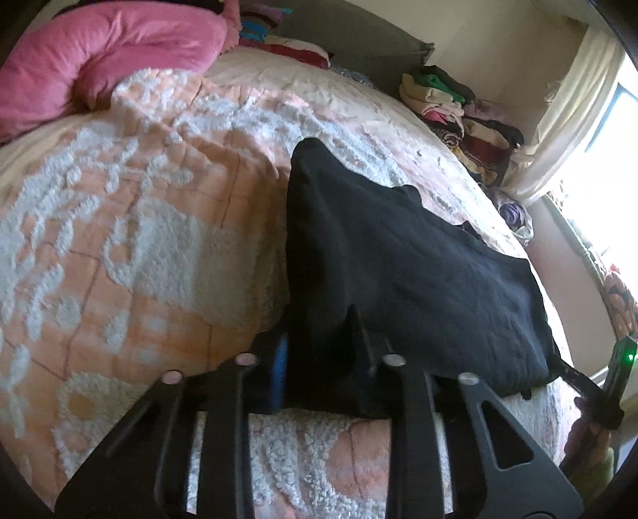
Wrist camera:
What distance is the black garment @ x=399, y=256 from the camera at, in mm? 175 mm from the camera.
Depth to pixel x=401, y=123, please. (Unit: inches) The depth is 32.3 in.
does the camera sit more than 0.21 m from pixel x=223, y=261 nope
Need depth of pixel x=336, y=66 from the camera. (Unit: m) Roughly 1.334 m.
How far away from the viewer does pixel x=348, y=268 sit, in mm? I'd estimate 143 mm.
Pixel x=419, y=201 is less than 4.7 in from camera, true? nope
